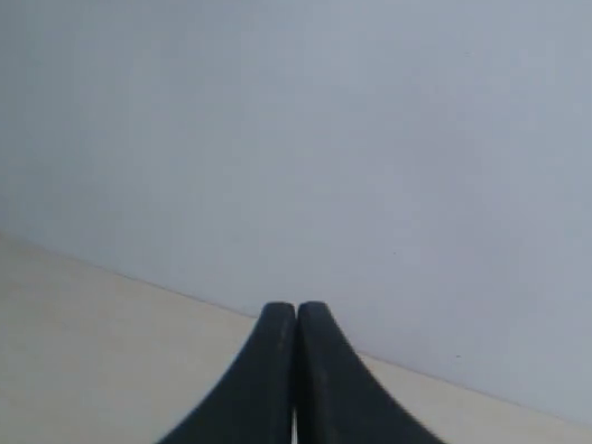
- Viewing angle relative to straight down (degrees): 63°
